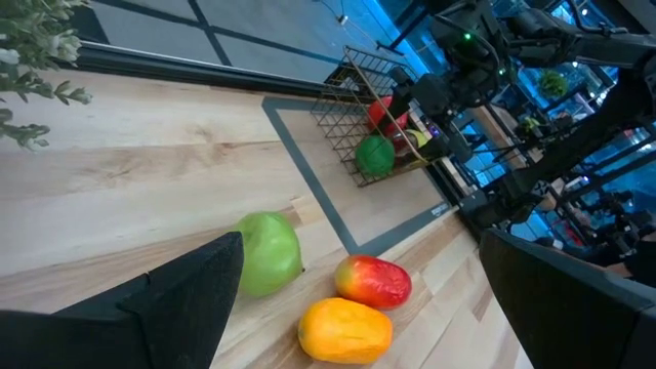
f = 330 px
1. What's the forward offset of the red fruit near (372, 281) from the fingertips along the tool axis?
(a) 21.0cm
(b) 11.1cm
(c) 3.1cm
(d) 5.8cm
(a) 21.0cm
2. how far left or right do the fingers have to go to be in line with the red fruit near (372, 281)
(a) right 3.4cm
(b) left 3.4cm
(a) right 3.4cm
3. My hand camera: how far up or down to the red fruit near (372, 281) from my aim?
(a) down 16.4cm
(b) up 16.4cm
(a) down 16.4cm
